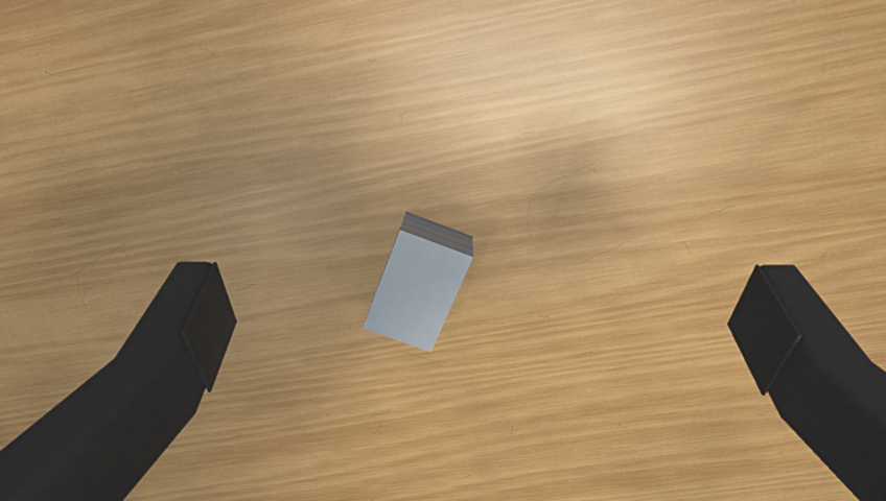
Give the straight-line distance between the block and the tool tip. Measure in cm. 8.2 cm
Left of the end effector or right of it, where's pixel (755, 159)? Right
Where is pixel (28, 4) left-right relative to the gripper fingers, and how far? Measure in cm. Left: 13.8 cm
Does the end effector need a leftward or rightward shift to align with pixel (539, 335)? Right
